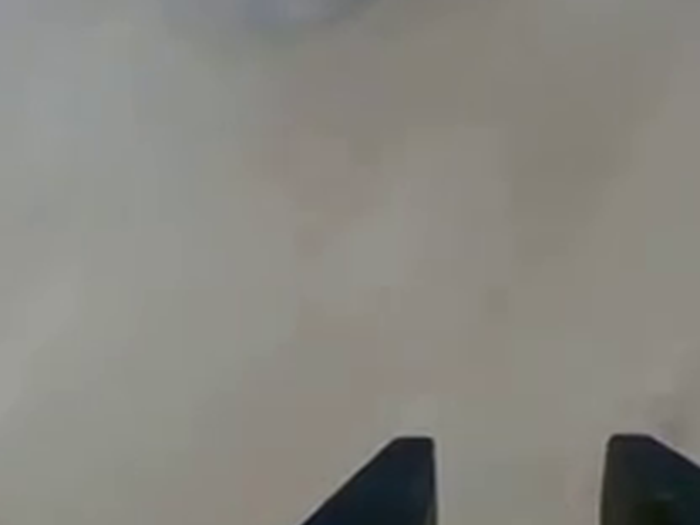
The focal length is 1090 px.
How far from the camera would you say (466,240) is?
287 millimetres

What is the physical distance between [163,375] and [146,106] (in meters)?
0.072

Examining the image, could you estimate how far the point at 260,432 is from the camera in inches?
10.87

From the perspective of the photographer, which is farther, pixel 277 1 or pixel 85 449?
pixel 277 1

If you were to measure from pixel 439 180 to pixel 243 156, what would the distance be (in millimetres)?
52

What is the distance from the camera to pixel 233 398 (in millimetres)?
278

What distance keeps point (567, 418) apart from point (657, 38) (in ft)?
0.356

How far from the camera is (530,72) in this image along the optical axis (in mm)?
297

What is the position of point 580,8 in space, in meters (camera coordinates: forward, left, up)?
(0.301, -0.064, 0.070)

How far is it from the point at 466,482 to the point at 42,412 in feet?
0.355

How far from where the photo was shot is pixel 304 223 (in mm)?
288

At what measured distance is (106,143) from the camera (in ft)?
0.961

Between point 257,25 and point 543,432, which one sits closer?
point 543,432

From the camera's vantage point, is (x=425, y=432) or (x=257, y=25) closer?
(x=425, y=432)

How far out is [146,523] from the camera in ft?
0.890

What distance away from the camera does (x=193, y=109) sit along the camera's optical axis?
0.295m

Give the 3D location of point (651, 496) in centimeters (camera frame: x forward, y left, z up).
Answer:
(8.8, -2.5, -1.9)

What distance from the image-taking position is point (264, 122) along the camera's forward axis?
294 mm

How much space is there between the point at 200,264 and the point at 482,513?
0.317 ft

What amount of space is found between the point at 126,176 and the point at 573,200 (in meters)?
0.118

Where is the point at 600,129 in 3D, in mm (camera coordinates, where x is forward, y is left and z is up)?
(293, -68, 36)
